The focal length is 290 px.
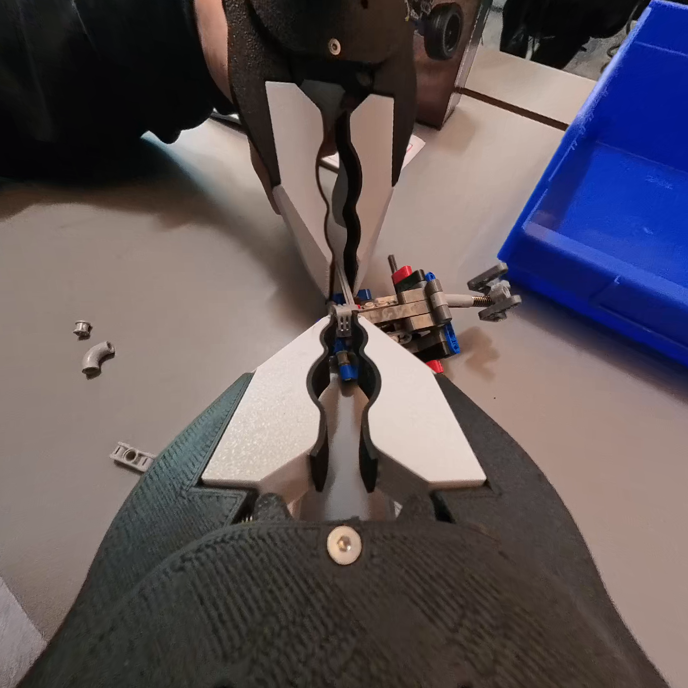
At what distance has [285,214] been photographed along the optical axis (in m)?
0.15

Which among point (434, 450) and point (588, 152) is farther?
point (588, 152)

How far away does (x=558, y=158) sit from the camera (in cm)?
15.3

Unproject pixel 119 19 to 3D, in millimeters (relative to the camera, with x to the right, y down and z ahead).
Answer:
(-138, -199, 177)

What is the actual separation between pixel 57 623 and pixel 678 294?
1.116ft

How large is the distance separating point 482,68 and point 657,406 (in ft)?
1.63

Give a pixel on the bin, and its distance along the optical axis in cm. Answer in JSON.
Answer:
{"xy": [614, 204], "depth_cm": 27.4}

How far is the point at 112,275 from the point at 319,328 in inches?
7.32

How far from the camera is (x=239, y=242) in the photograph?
0.759 feet

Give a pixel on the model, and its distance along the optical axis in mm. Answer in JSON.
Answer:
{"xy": [413, 316], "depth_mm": 164}

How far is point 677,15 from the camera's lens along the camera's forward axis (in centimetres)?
24.9

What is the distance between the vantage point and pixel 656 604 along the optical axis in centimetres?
13.5

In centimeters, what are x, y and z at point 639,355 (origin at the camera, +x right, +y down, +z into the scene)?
(20.4, 0.8, 20.0)

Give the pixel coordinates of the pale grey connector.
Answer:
[344,320]

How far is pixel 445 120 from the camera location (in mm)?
332

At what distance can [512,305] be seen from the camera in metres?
0.16

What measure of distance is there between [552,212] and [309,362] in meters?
0.29

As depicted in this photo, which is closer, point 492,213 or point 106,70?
point 106,70

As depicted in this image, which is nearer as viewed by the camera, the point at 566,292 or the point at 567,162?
the point at 566,292

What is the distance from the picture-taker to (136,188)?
255 mm

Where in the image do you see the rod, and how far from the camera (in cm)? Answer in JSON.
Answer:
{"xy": [344, 286], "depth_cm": 16.8}
